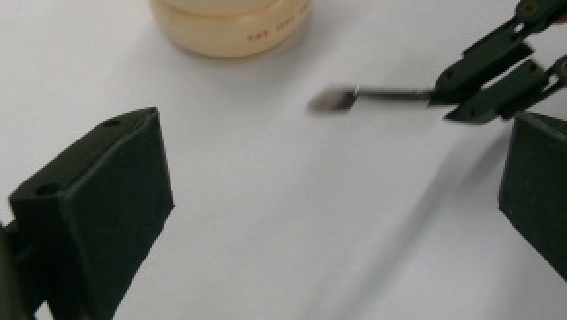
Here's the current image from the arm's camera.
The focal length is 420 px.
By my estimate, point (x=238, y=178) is 0.226 meters from the camera.
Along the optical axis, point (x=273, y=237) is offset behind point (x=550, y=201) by 0.126 meters.
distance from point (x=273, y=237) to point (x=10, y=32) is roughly 0.230 meters
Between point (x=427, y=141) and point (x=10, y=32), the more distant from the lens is point (x=10, y=32).
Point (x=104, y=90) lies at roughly 0.262 meters from the camera.
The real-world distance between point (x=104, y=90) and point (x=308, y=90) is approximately 0.123 meters.
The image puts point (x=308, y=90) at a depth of 0.253 meters.
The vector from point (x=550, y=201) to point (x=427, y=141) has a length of 0.151 meters.
